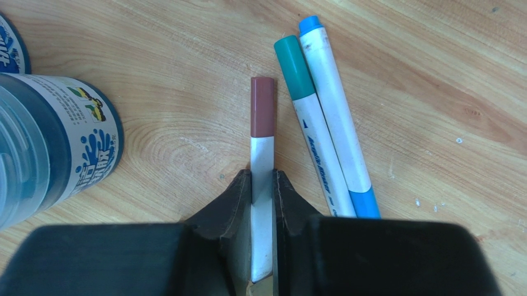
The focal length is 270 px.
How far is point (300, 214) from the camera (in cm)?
8.5
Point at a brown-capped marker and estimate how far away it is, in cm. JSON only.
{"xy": [262, 114], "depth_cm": 13.7}
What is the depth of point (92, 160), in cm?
12.9
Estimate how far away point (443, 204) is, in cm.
14.9
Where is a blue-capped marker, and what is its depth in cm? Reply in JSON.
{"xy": [334, 111], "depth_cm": 13.4}
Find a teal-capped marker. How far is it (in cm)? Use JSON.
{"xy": [307, 123], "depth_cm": 13.7}
